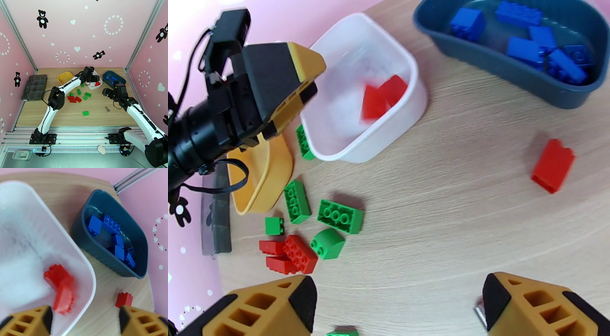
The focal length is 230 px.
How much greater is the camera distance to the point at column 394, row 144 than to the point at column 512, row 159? The gap is 73mm.
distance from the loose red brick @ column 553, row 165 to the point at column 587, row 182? It's about 58mm.
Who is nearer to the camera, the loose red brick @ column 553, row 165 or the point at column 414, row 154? The loose red brick @ column 553, row 165 is in front.
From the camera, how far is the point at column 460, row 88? Its depth is about 265mm.
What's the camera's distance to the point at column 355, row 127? Roughly 329mm.
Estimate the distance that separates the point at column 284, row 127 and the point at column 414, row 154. 153mm or so.
